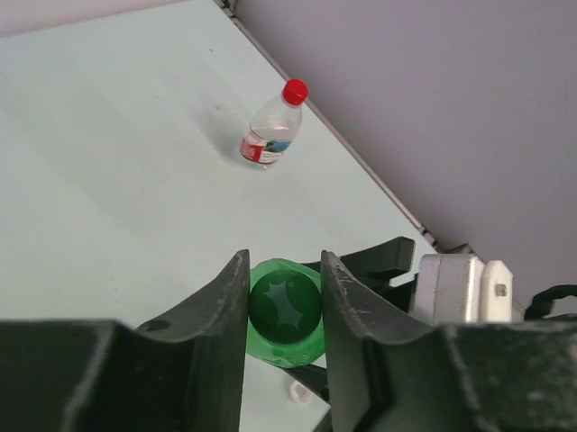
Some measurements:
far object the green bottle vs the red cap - The red cap
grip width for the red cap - 1.2 in
